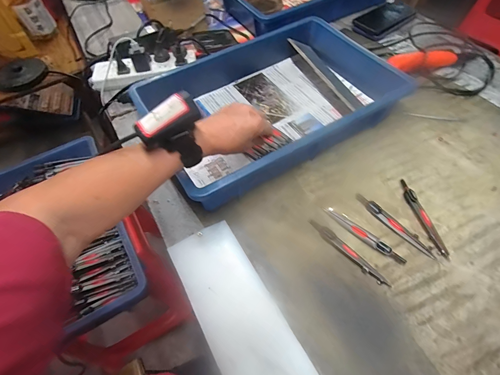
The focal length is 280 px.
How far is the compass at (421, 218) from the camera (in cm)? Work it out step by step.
Edge pixels: (400, 179), (447, 259)
Actual span ≈ 14.0 cm
Span in pixels = √((447 - 400)² + (259 - 179)²) = 93 px
Distance = focal length · actual span / span in pixels = 280 · 14.0 / 93 = 42.2 cm
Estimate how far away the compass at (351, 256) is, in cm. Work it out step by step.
Edge pixels: (311, 219), (388, 286)
Actual span ≈ 14.3 cm
Span in pixels = √((388 - 311)² + (286 - 219)²) = 102 px
Distance = focal length · actual span / span in pixels = 280 · 14.3 / 102 = 39.3 cm
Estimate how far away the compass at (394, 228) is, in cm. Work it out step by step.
Edge pixels: (356, 195), (436, 259)
Actual span ≈ 15.3 cm
Span in pixels = √((436 - 356)² + (259 - 195)²) = 102 px
Distance = focal length · actual span / span in pixels = 280 · 15.3 / 102 = 42.0 cm
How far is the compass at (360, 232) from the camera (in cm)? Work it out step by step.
Edge pixels: (325, 208), (405, 264)
Actual span ≈ 14.3 cm
Span in pixels = √((405 - 325)² + (264 - 208)²) = 98 px
Distance = focal length · actual span / span in pixels = 280 · 14.3 / 98 = 40.9 cm
